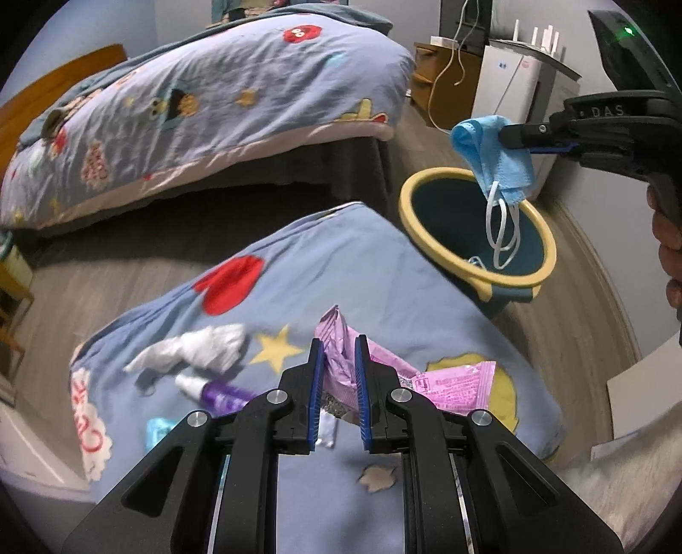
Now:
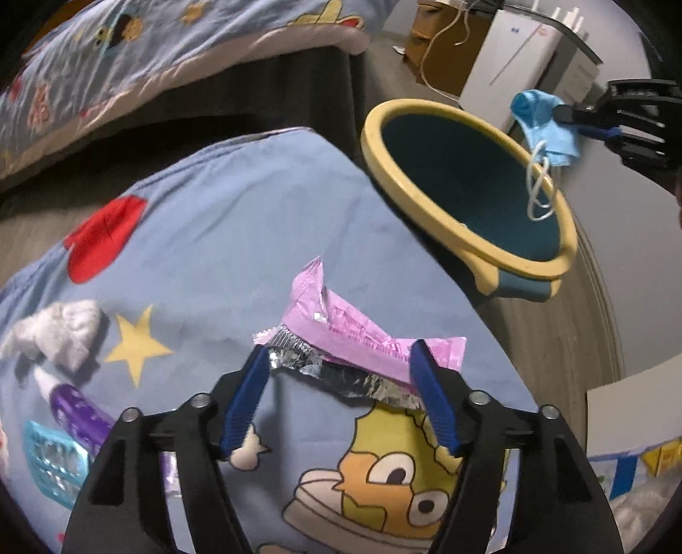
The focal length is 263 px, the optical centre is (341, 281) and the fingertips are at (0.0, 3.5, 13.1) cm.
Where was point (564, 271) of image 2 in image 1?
[544, 278]
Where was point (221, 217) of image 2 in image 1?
[322, 269]
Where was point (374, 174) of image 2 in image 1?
[409, 233]
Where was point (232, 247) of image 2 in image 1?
[334, 287]
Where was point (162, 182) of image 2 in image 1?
[271, 247]
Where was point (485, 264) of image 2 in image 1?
[483, 283]
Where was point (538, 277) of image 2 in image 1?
[520, 286]
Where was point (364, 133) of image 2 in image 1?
[400, 203]
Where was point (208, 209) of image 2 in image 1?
[312, 264]
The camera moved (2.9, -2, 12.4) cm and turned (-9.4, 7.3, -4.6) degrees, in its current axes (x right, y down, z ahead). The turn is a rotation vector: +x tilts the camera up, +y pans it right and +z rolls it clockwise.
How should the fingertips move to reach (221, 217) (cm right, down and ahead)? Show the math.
In image 1: (322, 269)
Lens distortion: too large to triangulate
Depth ≈ 17.2 cm
Right of the camera ≈ -8.7 cm
Down from the camera ≈ -4.6 cm
From the fingertips = (right, down, depth) - fingertips = (-8.7, -4.6, 17.2) - (0.0, 3.5, 13.1) = (-8.7, -8.1, 4.1) cm
Between the fingers? no
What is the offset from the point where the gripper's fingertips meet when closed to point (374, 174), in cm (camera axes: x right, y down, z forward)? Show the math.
In image 1: (409, 233)
Lens distortion: too large to triangulate
Depth ≈ 19.0 cm
Right of the camera ≈ 2.6 cm
Down from the camera ≈ -8.3 cm
From the fingertips = (right, down, depth) - fingertips = (2.6, -8.3, 19.0) - (0.0, 3.5, 13.1) = (2.6, -11.8, 5.9) cm
Between the fingers? no
